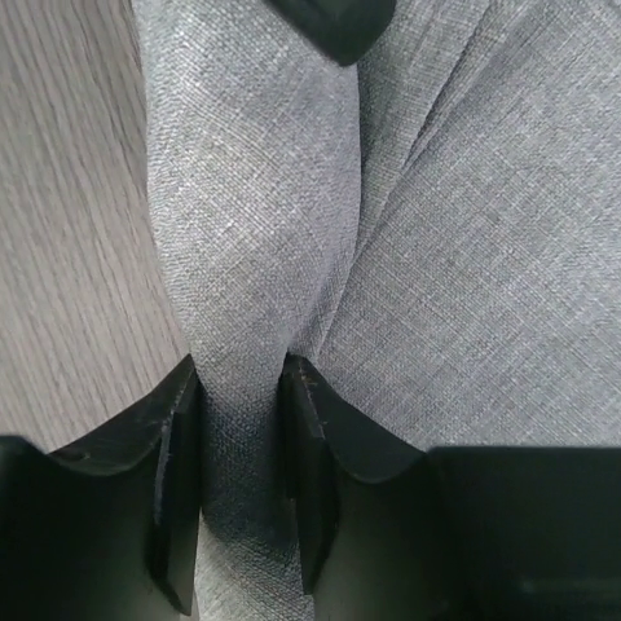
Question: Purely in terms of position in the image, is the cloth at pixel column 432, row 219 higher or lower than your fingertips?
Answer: higher

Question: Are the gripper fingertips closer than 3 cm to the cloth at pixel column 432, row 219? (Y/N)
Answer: N

